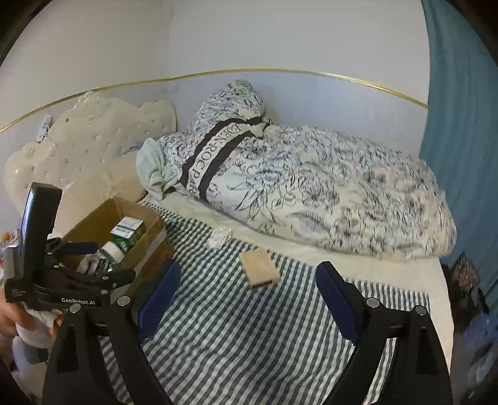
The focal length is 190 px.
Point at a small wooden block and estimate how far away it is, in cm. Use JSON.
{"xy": [261, 273], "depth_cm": 44.7}
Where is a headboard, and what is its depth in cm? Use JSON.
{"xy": [94, 132], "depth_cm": 96.0}
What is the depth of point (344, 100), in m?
0.910
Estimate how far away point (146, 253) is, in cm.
38.6
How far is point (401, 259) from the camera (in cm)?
46.1
